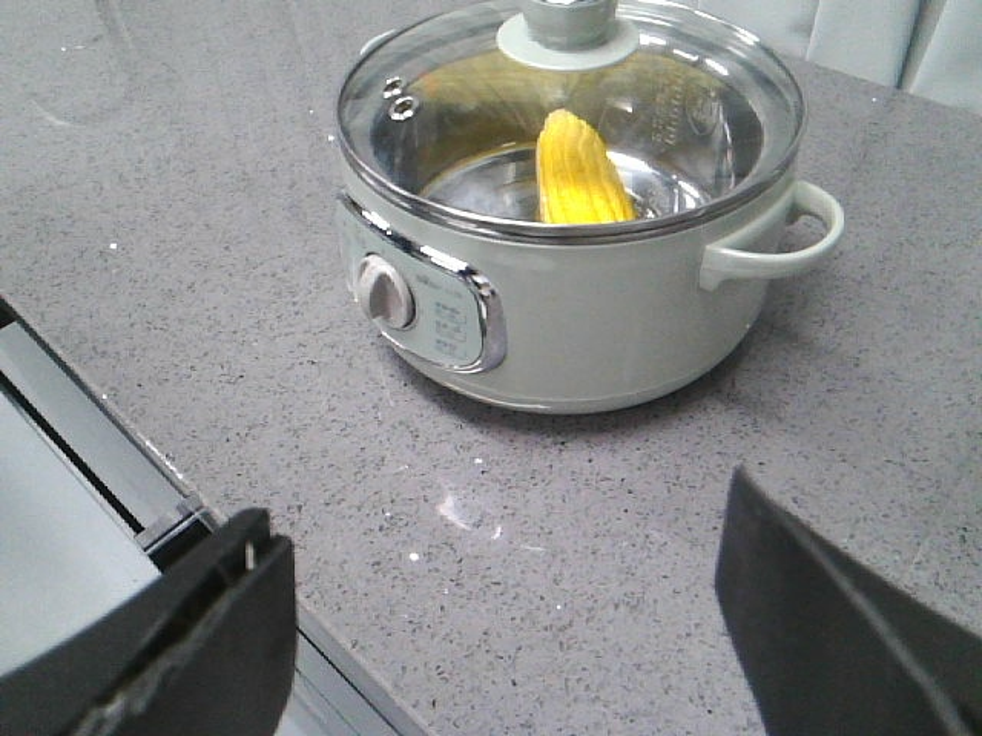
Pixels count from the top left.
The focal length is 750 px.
Coming at the yellow corn from the side nearest the gripper: is that from the right or left in the image?

Left

If this image were projected onto a thin screen and watched from behind the screen, would the knob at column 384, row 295 appear to the left or right of the yellow corn?

Right

